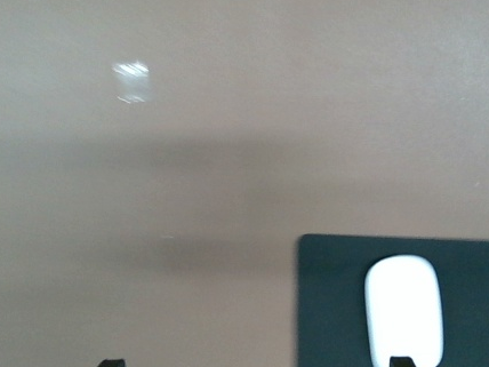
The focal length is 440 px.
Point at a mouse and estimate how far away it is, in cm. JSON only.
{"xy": [402, 285], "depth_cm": 38.2}
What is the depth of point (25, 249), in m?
0.417
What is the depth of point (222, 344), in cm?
42.0
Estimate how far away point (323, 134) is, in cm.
37.1
